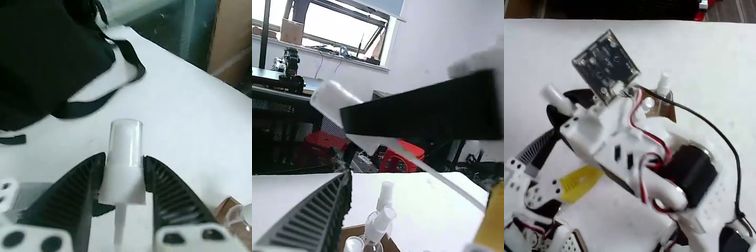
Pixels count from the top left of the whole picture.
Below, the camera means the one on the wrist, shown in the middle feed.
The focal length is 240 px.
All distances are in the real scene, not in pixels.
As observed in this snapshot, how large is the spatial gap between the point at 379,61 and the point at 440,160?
45.04 inches

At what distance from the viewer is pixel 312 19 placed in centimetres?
194.7

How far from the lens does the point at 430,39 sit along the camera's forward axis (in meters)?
2.426

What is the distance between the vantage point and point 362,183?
612mm

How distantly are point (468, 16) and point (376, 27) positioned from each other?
3.475ft

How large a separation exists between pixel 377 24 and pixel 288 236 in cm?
234.6

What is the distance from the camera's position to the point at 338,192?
0.346 feet

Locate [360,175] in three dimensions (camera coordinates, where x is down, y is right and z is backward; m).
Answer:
(0.135, -0.048, -0.650)

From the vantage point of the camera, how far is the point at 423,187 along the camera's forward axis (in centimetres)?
67.9

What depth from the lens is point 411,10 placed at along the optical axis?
2.231m

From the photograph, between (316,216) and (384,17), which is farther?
(384,17)

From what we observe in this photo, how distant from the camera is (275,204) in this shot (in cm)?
45.9

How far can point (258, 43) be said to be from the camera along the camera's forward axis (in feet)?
5.587

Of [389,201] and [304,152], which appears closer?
[389,201]

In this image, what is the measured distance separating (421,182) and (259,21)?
1734 mm

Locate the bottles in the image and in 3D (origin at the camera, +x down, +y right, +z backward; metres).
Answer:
(380, 218), at (0.111, 0.003, -0.283)

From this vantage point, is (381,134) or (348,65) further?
(348,65)

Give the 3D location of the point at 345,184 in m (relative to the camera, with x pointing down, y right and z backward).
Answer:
(0.028, -0.016, -0.112)
